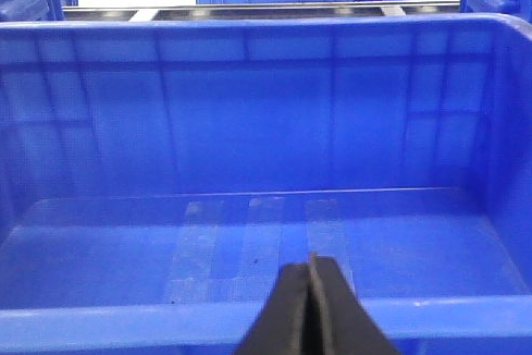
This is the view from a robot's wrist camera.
For the empty box at pixel [281, 319], what's the left/right correction for the gripper? I need it in cm. Reply in plain English.
Answer: 0.5 centimetres left, roughly.
